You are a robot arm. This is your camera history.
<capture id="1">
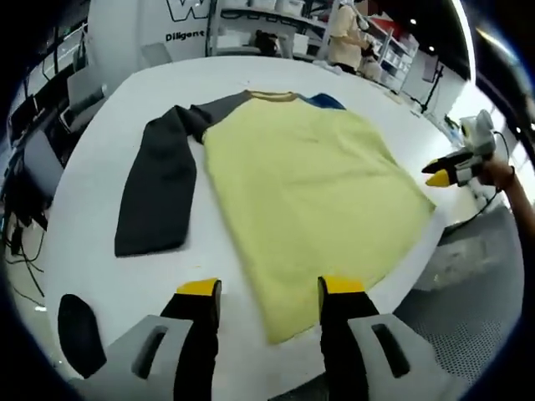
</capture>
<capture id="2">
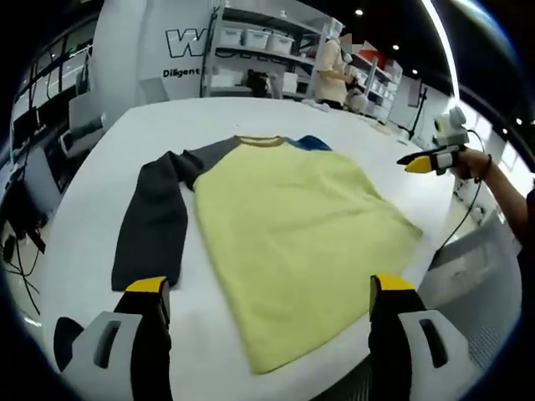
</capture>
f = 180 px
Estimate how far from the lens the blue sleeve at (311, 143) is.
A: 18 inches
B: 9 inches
A

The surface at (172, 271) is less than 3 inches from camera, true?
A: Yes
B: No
B

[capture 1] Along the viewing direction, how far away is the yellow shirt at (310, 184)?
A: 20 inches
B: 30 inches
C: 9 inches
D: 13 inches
C

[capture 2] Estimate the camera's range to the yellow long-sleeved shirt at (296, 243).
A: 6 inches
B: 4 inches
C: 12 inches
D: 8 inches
D

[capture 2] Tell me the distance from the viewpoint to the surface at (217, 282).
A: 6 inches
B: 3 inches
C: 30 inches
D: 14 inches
A

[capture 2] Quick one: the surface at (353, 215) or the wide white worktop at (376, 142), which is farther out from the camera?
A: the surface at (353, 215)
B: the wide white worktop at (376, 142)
B

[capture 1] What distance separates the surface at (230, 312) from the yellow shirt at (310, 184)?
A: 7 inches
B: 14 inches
A

